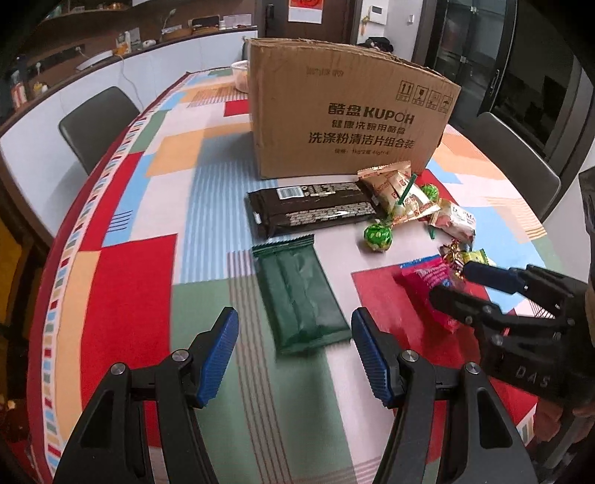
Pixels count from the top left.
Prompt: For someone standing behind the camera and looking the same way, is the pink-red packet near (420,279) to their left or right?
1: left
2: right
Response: 2

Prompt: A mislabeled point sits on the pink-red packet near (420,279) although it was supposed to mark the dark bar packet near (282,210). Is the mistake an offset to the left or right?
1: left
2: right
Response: 2

